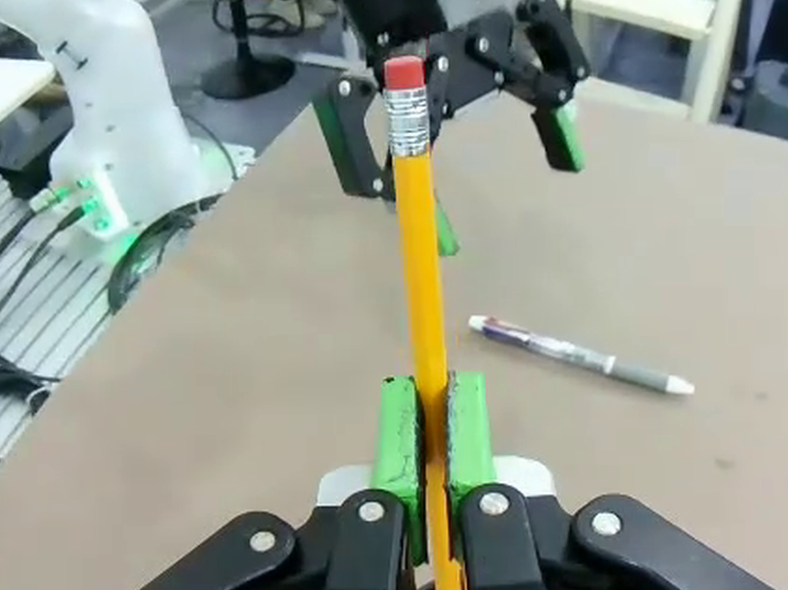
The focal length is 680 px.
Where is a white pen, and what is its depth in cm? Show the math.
Position in the image: (576, 353)
Opposite edges: (469, 321), (693, 393)
Size in the image = sqrt((693 - 469)**2 + (393 - 321)**2) = 235 px
Physical size ~ 14.3 cm
Depth = focal length * physical size / size in the image = 680 * 14.3 / 235 = 41.4 cm
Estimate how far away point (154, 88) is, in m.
0.649
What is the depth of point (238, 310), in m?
0.443
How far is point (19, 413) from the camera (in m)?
0.542
